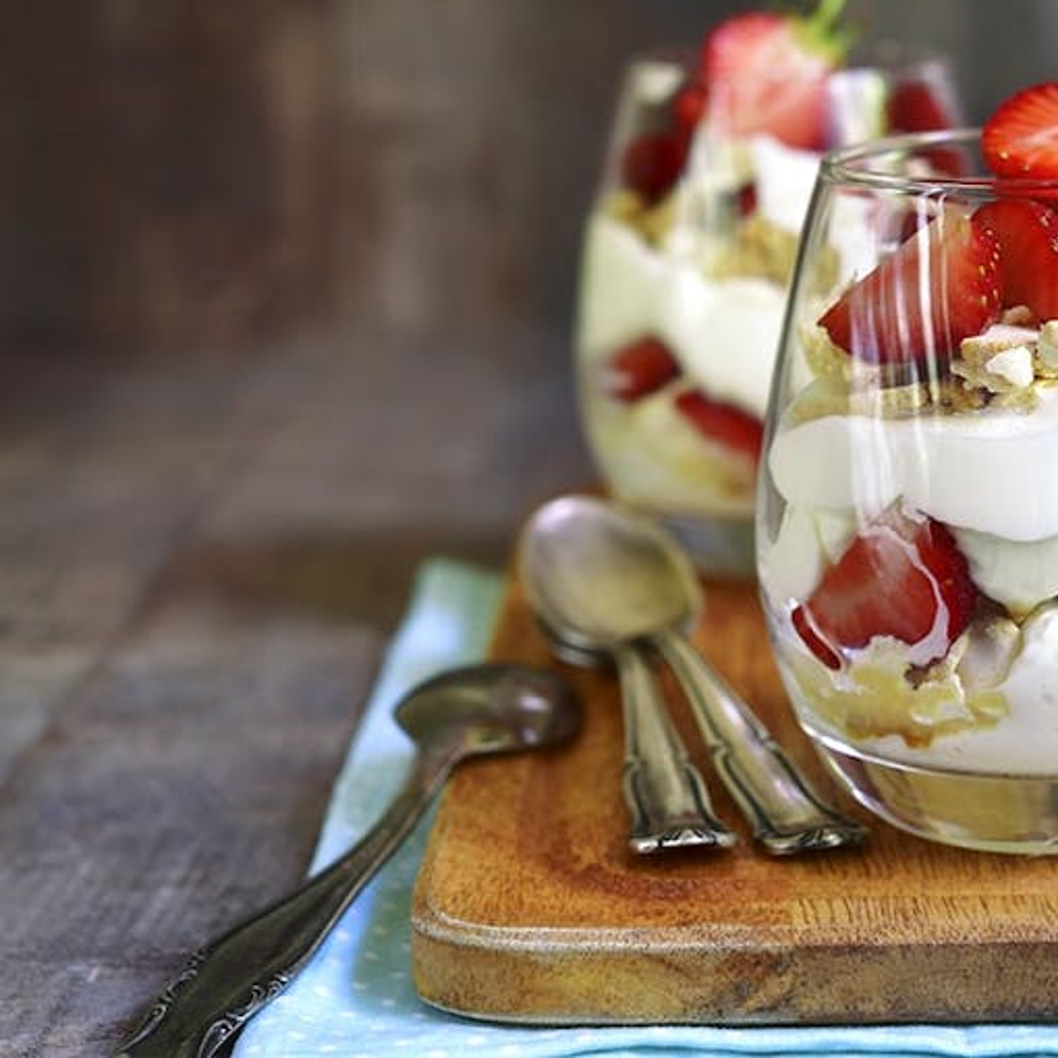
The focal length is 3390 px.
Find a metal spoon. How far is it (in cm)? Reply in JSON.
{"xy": [656, 613], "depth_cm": 60.9}
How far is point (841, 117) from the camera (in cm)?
62.7
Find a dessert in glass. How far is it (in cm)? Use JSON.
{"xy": [1038, 478], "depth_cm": 46.8}
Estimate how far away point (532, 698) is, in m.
0.561
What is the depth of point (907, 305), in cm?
47.8
